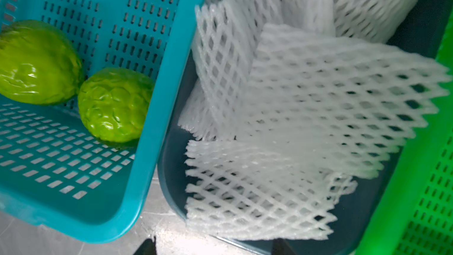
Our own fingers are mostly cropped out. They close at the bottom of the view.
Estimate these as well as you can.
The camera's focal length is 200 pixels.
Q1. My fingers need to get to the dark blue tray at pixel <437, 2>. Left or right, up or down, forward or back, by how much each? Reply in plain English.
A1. Roughly 14.0cm to the right, 10.2cm up and 8.3cm forward.

